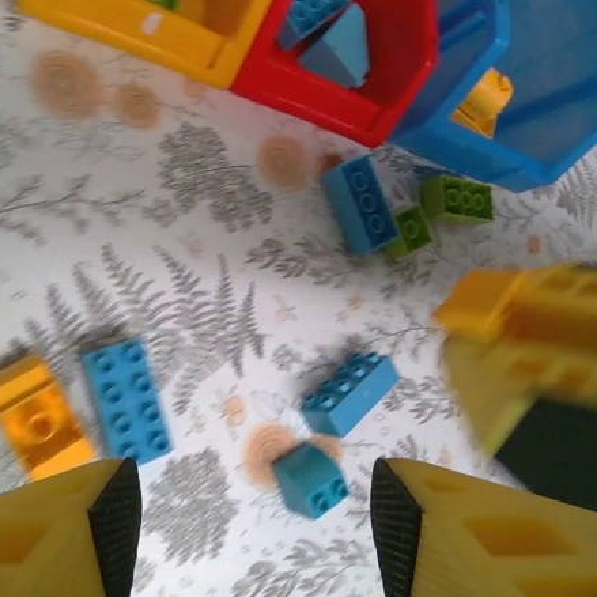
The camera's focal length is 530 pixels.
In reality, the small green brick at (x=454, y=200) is 1.5 inches wide.
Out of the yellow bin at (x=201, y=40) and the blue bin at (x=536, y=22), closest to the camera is the yellow bin.
